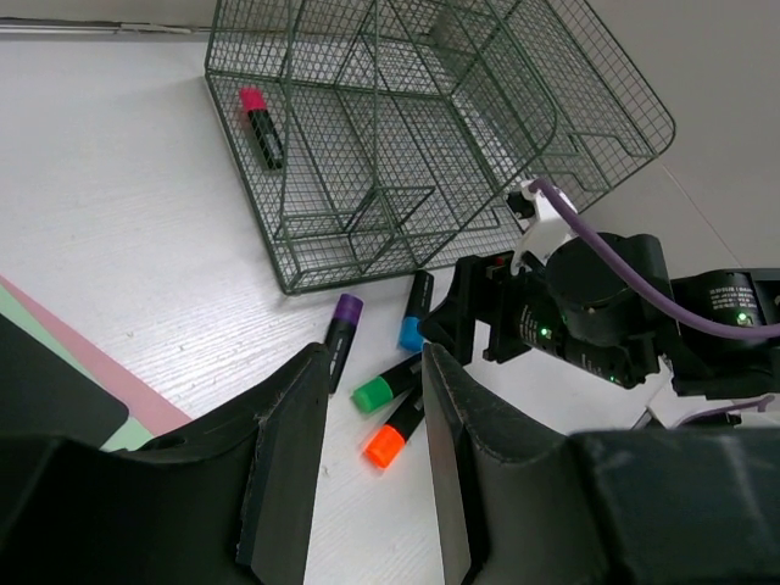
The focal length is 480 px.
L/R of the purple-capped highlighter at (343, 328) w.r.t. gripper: left
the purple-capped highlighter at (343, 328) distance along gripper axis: 7.5 inches
